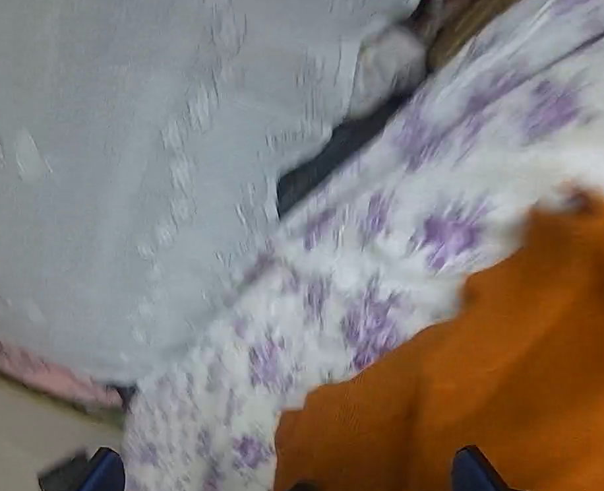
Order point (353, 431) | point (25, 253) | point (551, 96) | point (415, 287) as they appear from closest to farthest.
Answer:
point (551, 96)
point (353, 431)
point (415, 287)
point (25, 253)

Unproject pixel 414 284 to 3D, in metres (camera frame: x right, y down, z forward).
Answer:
(0.071, 0.023, 0.249)

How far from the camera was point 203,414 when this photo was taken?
1.639 feet

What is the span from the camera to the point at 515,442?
126mm

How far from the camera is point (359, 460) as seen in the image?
20.2cm

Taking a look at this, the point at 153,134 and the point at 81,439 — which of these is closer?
the point at 153,134

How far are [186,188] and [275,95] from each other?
0.197 meters

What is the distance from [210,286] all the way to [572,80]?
632 millimetres

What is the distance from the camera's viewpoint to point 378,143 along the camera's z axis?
318 mm

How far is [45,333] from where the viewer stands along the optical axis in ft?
2.787

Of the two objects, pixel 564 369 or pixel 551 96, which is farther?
pixel 551 96

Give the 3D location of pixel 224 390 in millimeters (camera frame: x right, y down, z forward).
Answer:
(-93, 171, 457)

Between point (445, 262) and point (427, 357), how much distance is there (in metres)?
0.064

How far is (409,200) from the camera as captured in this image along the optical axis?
0.889 feet

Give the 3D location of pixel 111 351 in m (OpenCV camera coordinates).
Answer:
(-0.460, 0.237, 0.875)

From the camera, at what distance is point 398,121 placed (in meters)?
0.314

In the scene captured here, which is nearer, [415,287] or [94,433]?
[415,287]

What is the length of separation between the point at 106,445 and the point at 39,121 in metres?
1.497

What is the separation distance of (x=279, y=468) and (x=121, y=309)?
0.615 metres

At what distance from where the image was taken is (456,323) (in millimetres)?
185

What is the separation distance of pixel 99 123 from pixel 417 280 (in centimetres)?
47.4

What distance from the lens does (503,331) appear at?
0.522 ft

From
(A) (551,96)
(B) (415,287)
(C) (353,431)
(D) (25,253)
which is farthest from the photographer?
(D) (25,253)
